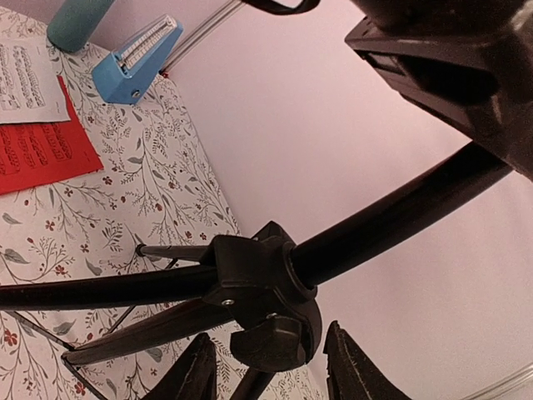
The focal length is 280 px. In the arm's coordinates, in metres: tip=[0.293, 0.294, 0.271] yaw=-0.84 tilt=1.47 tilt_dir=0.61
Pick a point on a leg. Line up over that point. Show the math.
Leg: at (187, 318)
Going straight down, the gripper lands at: (62, 390)
Gap right in the image ≈ -0.006 m (measured parallel to the ground, though from here the point appears right of the landing spot)
Gap up in the image ≈ 0.025 m
Image right, in the arm's axes = (cos(yaw), sin(yaw)) = (cos(-0.84), sin(-0.84)) = (0.667, -0.745)
Image up, in the arm's axes = (-sin(yaw), cos(yaw)) = (0.745, 0.667)
Move = gap right * image right + gap up * image up = -0.006 * (0.667, -0.745) + 0.025 * (0.745, 0.667) = (0.015, 0.021) m
Goal = tip + move = (0.293, 0.294) + (0.015, 0.021) = (0.308, 0.315) m
Length of the move = sqrt(0.015^2 + 0.021^2) = 0.026 m
Already lined up (within 0.02 m)? 0.026 >= 0.02, so no
